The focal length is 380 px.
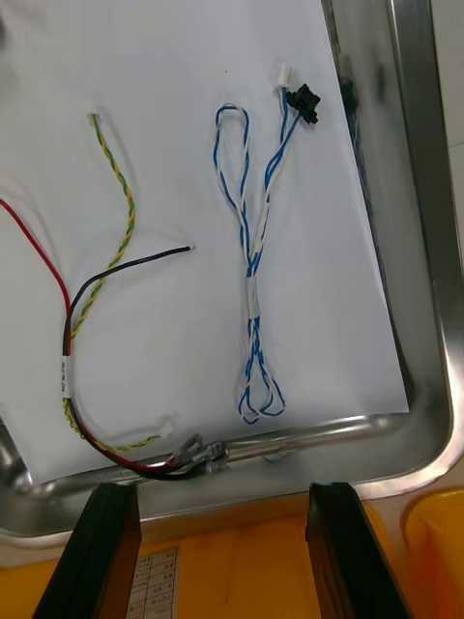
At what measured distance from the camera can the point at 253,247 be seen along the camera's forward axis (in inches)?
6.58

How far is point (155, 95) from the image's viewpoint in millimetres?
150

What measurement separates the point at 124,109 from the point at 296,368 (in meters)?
0.136

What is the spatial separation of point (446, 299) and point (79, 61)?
6.57 inches

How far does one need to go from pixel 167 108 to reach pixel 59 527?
0.210 metres

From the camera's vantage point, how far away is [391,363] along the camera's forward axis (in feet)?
0.584

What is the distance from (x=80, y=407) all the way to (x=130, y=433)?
0.030m

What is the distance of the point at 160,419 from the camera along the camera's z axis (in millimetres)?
202

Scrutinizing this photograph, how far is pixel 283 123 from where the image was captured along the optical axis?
0.490 ft

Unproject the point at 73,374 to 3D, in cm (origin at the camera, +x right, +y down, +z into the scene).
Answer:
(-7.8, 3.4, 19.8)

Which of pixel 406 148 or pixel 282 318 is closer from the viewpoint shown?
pixel 406 148

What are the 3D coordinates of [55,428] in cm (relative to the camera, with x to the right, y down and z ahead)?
(-9.3, 6.7, 21.1)

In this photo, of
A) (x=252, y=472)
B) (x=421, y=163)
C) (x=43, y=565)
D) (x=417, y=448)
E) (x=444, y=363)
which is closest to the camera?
(x=421, y=163)

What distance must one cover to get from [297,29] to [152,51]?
0.181ft

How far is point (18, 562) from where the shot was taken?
0.258 metres

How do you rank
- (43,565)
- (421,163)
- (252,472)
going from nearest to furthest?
(421,163) → (252,472) → (43,565)

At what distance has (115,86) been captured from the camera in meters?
0.150

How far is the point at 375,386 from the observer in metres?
0.183

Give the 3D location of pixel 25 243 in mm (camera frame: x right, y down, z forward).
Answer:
(-92, -31, 176)

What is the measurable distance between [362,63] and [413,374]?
5.07 inches

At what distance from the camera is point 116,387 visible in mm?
197
